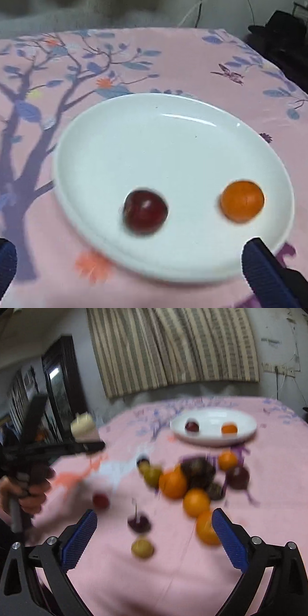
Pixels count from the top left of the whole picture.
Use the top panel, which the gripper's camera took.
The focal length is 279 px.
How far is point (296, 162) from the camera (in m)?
0.344
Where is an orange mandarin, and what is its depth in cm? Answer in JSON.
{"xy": [242, 200], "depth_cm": 24.7}
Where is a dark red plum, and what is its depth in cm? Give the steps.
Pixel: (146, 210)
Edge pixels: (135, 234), (153, 192)
Size in the image = √((153 - 135)² + (234 - 192)²) = 46 px
True size ≈ 3.9 cm
Depth = focal length × true size / size in the image = 279 × 3.9 / 46 = 23.7 cm
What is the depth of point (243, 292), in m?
0.216
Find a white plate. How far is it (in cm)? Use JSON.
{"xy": [177, 138], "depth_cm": 34.8}
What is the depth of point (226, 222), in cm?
26.4
